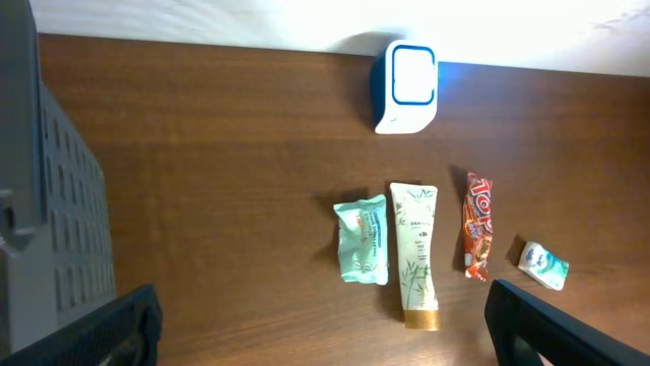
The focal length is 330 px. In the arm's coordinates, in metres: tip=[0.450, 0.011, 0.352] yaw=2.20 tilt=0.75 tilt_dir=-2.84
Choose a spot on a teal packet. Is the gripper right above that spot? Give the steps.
Teal packet: at (362, 214)
Where the gripper would land: (244, 274)
Error right in the picture ≈ 0.153 m
Error up in the picture ≈ 0.084 m
Picture right, in the arm's axes = (cos(yaw), sin(yaw)) = (cos(2.20), sin(2.20)) = (-0.589, 0.808)
Picture up, in the arm's axes = (-sin(yaw), cos(yaw)) = (-0.808, -0.589)
Move = error right × picture right + error up × picture up = 0.153 × (-0.589, 0.808) + 0.084 × (-0.808, -0.589) = (-0.158, 0.074) m
New position = tip + move = (0.450, 0.011) + (-0.158, 0.074) = (0.292, 0.085) m
Distance to move = √((-0.158)² + 0.074²) = 0.174 m
Lined up (within 0.02 m)? 0.174 ≥ 0.02, so no
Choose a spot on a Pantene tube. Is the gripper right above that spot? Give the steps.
Pantene tube: at (413, 197)
Where the gripper would land: (244, 274)
Error right in the picture ≈ 0.247 m
Error up in the picture ≈ 0.117 m
Picture right, in the arm's axes = (cos(yaw), sin(yaw)) = (cos(2.20), sin(2.20)) = (-0.589, 0.808)
Picture up, in the arm's axes = (-sin(yaw), cos(yaw)) = (-0.808, -0.589)
Move = error right × picture right + error up × picture up = 0.247 × (-0.589, 0.808) + 0.117 × (-0.808, -0.589) = (-0.240, 0.131) m
New position = tip + move = (0.450, 0.011) + (-0.240, 0.131) = (0.210, 0.142) m
Distance to move = √((-0.240)² + 0.131²) = 0.273 m
Lined up (within 0.02 m)? 0.273 ≥ 0.02, so no
